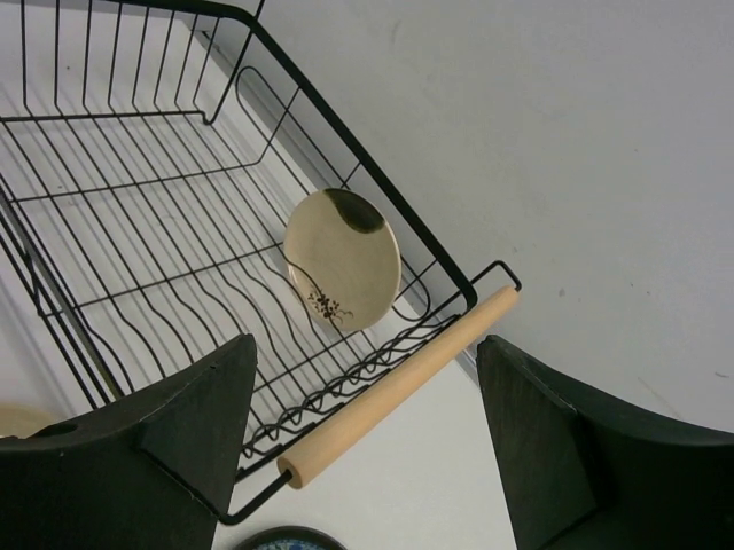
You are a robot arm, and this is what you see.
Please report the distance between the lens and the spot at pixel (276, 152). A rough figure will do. 58 cm.
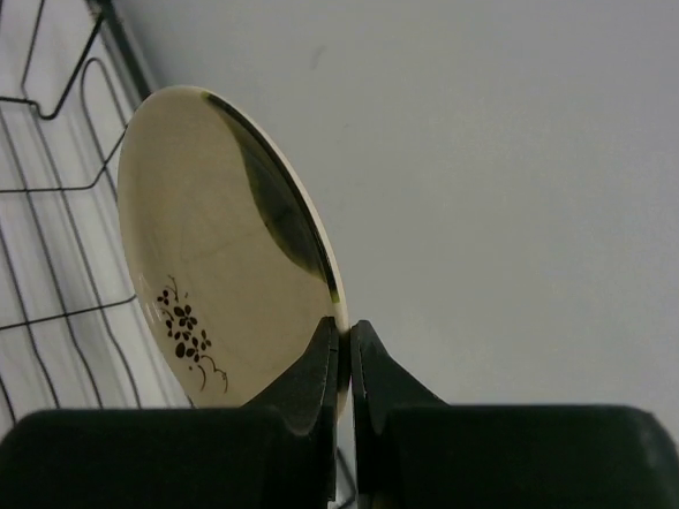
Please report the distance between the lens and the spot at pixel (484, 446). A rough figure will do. 3 cm.
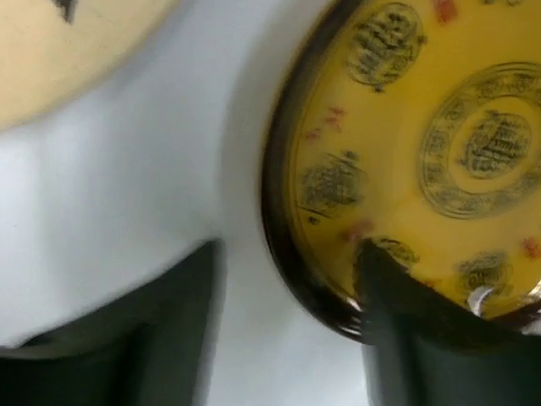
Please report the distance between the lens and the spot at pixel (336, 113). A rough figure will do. 13 cm.
